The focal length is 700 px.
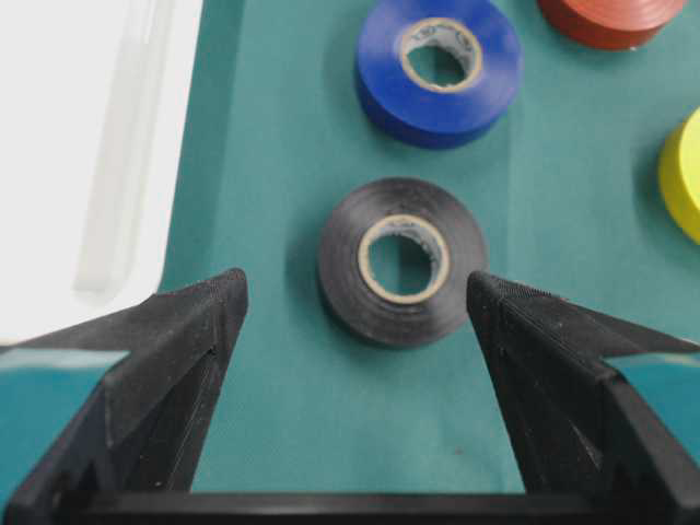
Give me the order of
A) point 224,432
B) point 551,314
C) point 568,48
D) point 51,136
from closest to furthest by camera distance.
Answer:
point 551,314 → point 224,432 → point 51,136 → point 568,48

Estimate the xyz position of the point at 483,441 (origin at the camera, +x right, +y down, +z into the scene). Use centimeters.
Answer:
(5.9, 7.5, 28.4)

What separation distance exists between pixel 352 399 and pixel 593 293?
118 millimetres

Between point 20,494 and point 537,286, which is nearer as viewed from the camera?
point 20,494

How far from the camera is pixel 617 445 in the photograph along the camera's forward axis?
92 millimetres

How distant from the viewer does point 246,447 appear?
0.271 meters

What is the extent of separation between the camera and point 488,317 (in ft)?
0.488

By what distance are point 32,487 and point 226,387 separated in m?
0.197

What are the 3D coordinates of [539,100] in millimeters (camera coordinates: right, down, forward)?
(96, -75, 331)

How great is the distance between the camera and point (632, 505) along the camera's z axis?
8.5 centimetres

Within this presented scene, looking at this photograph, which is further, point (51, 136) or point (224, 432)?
point (51, 136)

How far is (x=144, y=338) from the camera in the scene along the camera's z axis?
110mm

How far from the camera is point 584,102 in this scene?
33.4cm

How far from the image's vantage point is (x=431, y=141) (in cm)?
30.9

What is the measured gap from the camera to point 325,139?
312mm

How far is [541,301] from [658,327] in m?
0.204

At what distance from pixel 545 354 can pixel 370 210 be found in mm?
174

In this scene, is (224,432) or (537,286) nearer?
(224,432)

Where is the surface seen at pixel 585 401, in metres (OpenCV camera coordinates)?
(0.036, 0.021, 0.102)

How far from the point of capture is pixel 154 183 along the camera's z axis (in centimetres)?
25.1

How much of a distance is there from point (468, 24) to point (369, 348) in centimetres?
15.4

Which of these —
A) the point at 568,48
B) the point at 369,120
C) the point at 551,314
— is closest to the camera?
the point at 551,314

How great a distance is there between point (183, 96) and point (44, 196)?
0.076 m
